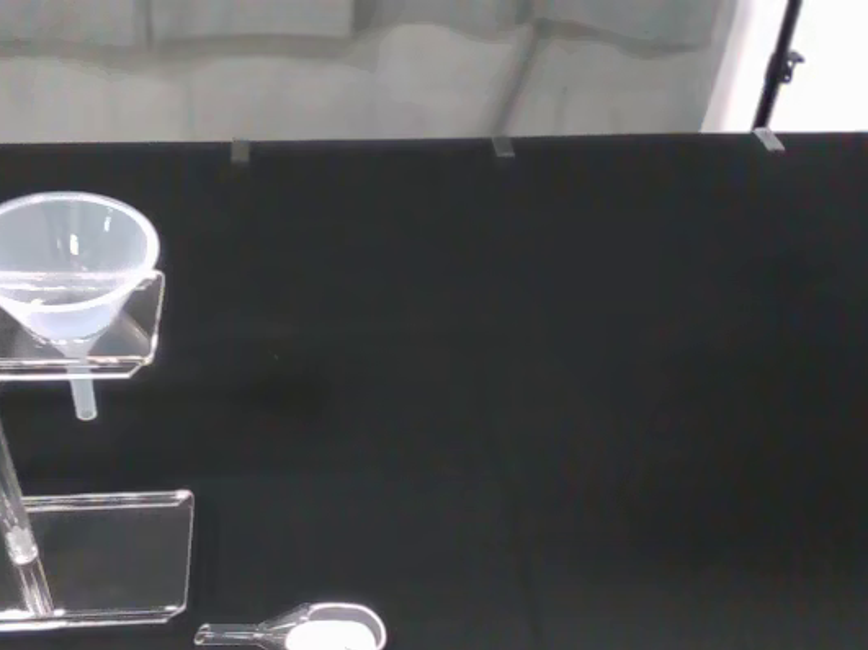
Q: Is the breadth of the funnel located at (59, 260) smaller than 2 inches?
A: no
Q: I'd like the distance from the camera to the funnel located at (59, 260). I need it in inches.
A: 19.1 inches
